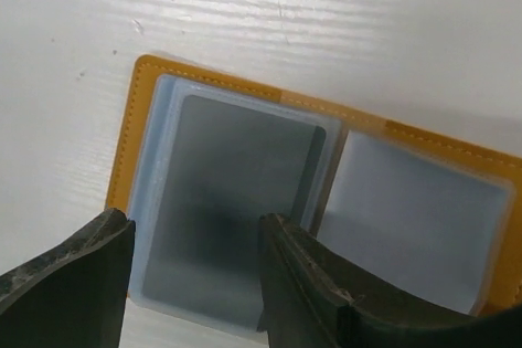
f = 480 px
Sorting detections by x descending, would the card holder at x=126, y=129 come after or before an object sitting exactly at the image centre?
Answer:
After
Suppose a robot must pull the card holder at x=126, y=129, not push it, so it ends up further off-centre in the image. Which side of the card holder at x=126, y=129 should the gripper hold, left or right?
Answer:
Left
